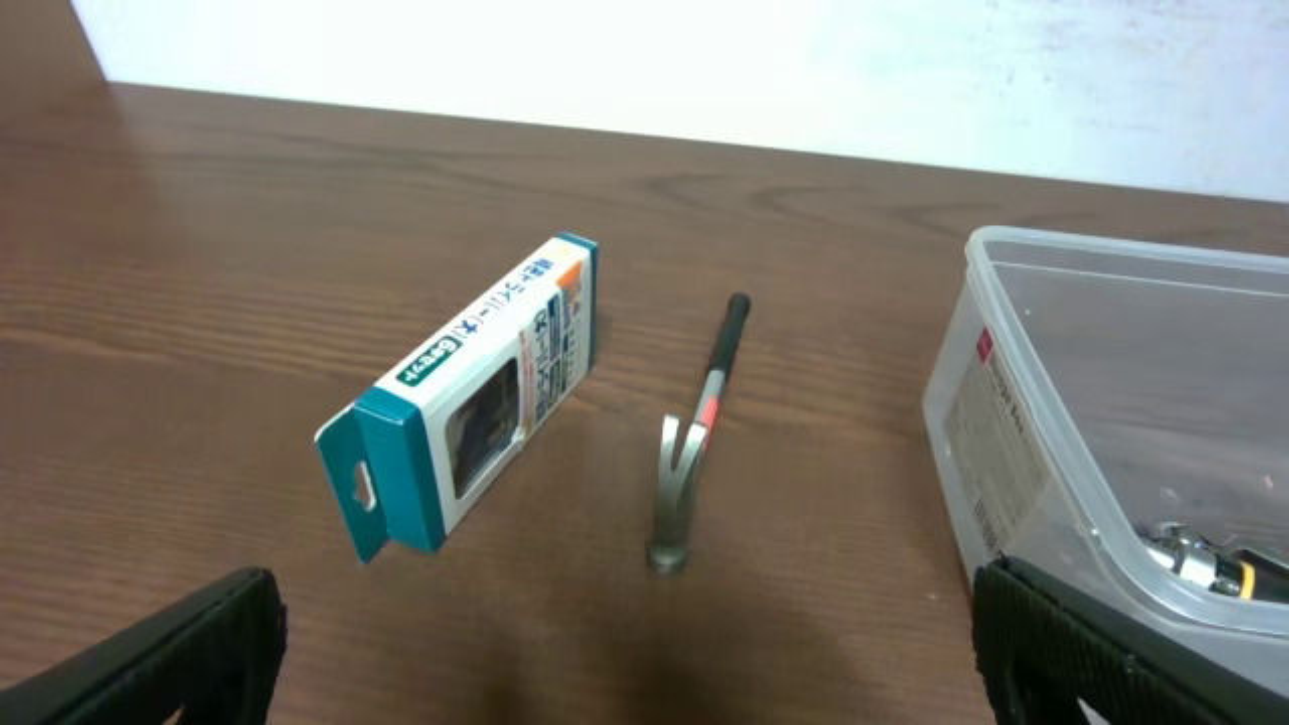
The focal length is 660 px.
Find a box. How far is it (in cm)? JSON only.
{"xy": [417, 446], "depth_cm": 22.4}
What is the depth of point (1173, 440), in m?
0.339
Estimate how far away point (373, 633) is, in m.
0.237
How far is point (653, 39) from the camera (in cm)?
54.2
